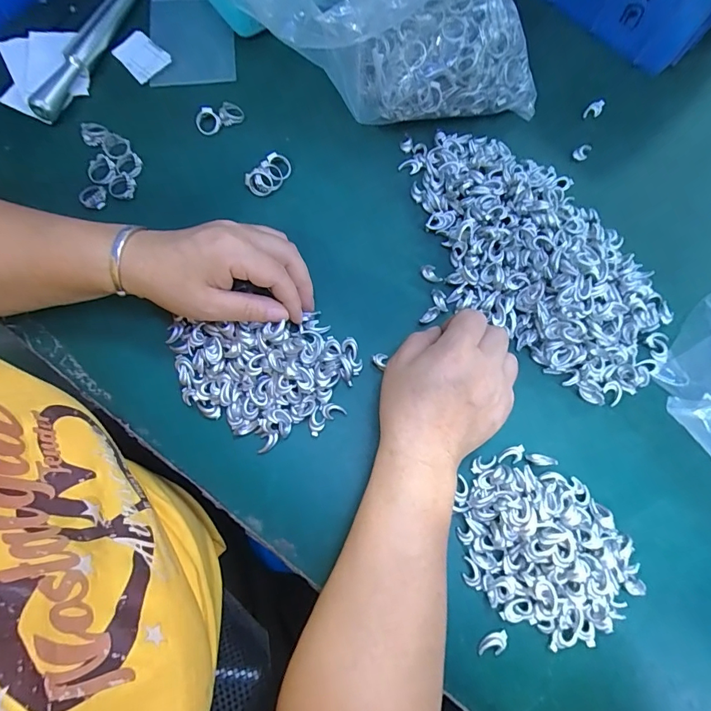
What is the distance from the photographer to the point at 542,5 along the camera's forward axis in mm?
449

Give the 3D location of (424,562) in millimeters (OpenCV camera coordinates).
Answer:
(40, 119, 248)

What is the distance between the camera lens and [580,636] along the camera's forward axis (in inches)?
11.10

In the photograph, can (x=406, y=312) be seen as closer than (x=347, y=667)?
No

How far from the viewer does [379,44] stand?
13.63 inches

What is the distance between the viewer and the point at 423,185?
382 millimetres

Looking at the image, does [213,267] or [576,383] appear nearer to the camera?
[213,267]

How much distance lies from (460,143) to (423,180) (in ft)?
0.164

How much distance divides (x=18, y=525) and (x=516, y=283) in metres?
0.349

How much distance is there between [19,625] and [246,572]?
0.379 m

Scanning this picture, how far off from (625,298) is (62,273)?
1.381 feet

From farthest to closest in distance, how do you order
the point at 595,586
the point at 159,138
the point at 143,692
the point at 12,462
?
the point at 159,138 → the point at 595,586 → the point at 12,462 → the point at 143,692

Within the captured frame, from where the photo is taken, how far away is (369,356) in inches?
13.39

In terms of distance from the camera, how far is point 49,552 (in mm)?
195

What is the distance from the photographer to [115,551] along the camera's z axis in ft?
0.733

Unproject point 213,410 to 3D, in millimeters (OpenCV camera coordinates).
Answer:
(-107, 41, 322)

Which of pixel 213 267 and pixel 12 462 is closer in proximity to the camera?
pixel 12 462

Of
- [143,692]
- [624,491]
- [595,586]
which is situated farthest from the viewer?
[624,491]

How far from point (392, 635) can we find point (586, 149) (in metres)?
0.424

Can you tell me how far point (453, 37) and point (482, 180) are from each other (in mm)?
112

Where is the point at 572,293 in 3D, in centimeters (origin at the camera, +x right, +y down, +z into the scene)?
(16.9, -4.8, 33.3)

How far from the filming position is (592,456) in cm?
32.1

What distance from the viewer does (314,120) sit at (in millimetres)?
413
